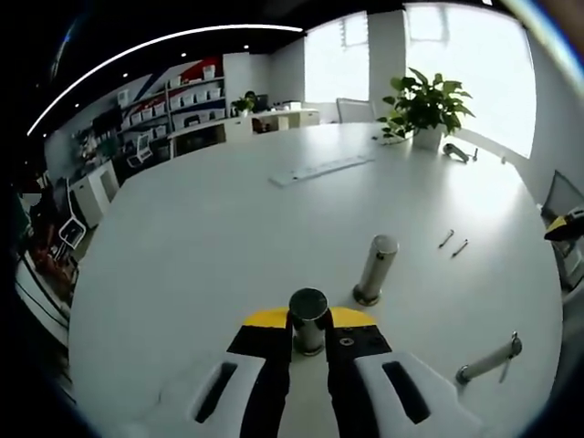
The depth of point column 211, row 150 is 65.9 centimetres.
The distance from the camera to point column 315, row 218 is 26.5 centimetres.
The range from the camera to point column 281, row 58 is 356.5 centimetres.
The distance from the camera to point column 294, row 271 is 19.1 centimetres.
